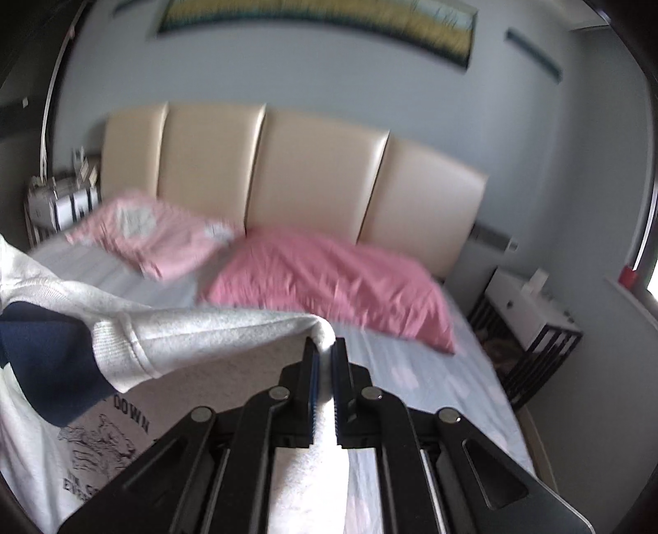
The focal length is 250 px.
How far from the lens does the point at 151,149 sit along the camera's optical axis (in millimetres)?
801

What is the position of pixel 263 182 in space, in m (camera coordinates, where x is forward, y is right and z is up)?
(0.893, -0.234, 0.334)

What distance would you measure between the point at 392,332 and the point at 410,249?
1.618 feet

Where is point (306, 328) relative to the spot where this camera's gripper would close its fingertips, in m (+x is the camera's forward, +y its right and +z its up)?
(0.001, -0.011, 0.005)

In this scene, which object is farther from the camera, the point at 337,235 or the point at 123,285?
the point at 337,235

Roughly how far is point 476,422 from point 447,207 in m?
0.818

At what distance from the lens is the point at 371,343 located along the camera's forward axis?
1.956 ft

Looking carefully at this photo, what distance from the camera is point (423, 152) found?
32.32 inches

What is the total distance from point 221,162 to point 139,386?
0.929 meters

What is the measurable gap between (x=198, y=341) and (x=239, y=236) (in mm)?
766

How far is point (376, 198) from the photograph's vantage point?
92.2cm

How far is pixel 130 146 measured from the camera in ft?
2.549

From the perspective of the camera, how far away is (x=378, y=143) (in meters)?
0.816

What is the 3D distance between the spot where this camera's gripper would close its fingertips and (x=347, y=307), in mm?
546

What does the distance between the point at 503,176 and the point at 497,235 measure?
1.031 feet

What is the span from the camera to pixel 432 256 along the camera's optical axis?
1.048 meters

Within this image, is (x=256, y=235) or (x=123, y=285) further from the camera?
(x=256, y=235)

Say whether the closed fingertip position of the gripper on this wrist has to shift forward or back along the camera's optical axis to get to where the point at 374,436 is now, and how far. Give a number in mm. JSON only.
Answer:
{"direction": "back", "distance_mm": 65}

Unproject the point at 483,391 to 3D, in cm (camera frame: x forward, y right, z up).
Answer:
(50.0, 41.5, -32.1)

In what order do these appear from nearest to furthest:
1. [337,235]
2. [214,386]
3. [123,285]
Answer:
1. [214,386]
2. [123,285]
3. [337,235]

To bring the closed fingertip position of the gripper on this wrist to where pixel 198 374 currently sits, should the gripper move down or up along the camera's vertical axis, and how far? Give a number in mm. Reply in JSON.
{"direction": "down", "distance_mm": 26}

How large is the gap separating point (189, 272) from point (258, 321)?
632 mm

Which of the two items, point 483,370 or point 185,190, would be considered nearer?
point 483,370

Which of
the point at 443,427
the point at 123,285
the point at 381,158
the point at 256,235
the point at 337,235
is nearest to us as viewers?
the point at 443,427

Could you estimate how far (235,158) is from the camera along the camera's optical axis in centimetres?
84.8

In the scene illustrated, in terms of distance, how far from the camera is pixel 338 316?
0.656 metres

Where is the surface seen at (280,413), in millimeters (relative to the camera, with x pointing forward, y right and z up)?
(71, -14, -47)
